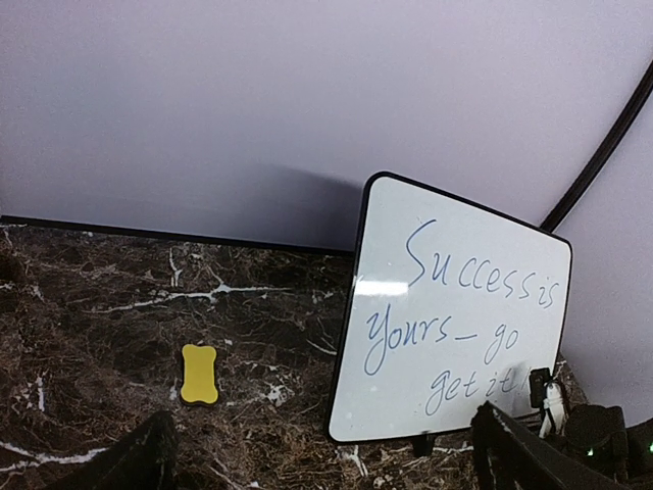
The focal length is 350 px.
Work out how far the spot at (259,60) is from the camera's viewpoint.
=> The depth is 37.9 cm.
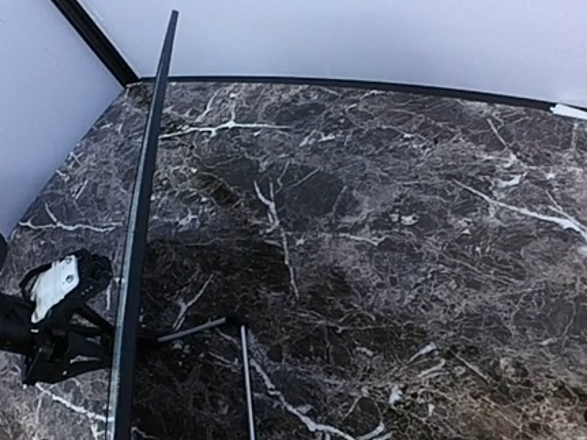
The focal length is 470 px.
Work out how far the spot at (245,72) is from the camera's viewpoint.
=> The depth is 71.0 cm.
